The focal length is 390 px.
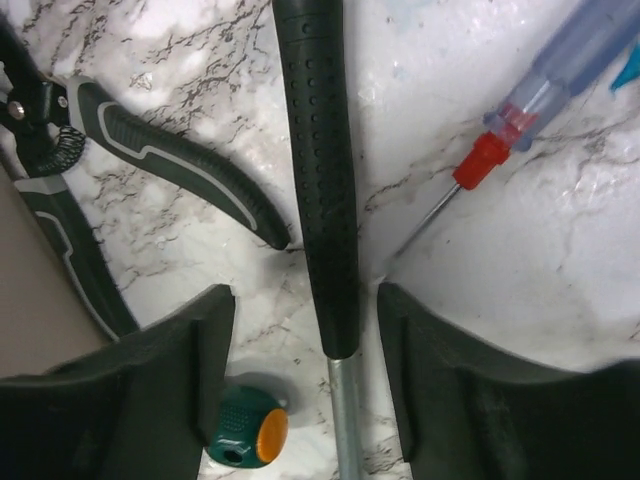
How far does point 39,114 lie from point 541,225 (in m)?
0.20

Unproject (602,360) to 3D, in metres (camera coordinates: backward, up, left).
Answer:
(-0.135, -0.041, -0.098)

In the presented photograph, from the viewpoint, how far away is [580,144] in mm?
115

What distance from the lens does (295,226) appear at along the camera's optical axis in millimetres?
154

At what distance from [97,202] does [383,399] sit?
0.522ft

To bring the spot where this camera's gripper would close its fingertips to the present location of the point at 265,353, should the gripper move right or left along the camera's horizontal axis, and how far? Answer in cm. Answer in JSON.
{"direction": "left", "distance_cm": 2.1}

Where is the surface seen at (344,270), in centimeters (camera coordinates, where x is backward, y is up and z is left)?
(-13.9, -1.0, -0.8)

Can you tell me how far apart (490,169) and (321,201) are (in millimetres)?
53

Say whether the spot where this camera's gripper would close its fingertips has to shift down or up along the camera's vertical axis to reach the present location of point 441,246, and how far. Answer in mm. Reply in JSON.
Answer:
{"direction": "up", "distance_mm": 18}

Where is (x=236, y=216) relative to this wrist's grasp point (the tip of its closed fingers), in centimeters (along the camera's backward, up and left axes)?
(-0.1, 2.9, 2.7)

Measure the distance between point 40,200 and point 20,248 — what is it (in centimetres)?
2.4

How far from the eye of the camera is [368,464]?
188mm

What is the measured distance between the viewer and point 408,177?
0.440ft

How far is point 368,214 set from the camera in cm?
14.3

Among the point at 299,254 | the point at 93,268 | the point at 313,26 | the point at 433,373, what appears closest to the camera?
the point at 433,373

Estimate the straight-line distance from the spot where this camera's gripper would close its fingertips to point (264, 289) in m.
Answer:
0.03

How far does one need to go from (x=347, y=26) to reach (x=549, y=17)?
57 millimetres

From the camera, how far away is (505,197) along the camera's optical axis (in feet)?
0.41

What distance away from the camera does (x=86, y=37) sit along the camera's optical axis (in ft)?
0.51

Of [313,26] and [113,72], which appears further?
[113,72]

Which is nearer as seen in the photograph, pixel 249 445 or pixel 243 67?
pixel 243 67

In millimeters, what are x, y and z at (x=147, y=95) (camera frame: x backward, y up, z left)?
(-155, 58, 69)

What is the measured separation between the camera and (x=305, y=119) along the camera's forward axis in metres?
0.12

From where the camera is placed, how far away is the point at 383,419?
17.5cm

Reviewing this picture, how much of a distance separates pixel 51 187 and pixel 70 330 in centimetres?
6.8

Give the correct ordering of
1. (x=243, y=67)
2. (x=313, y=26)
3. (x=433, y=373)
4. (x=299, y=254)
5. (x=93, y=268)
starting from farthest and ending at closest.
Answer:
(x=93, y=268)
(x=299, y=254)
(x=243, y=67)
(x=313, y=26)
(x=433, y=373)

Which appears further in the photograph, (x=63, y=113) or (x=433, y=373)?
(x=63, y=113)
